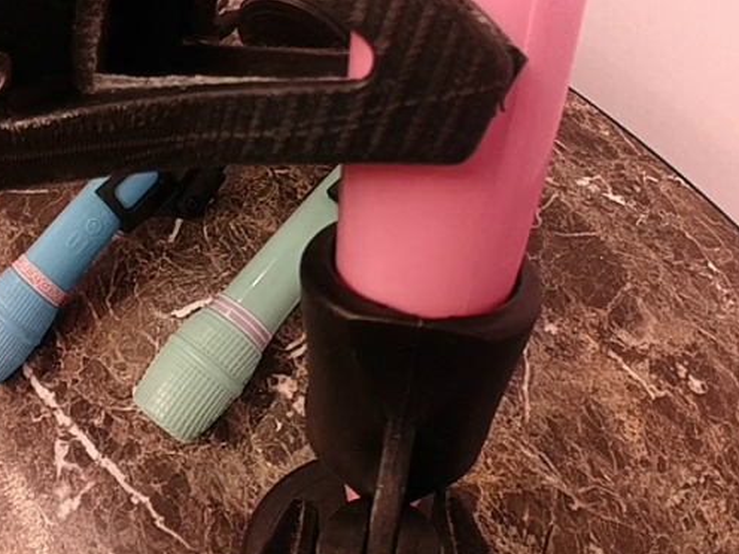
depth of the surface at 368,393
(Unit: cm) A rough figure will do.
approx. 8 centimeters
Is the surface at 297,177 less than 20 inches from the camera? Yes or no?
yes
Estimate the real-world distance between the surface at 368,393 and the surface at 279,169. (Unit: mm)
approx. 298 millimeters
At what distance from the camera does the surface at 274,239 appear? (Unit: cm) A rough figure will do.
approx. 27 centimeters
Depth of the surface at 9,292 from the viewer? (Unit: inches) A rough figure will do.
approx. 9 inches
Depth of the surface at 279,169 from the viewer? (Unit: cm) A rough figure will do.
approx. 35 centimeters
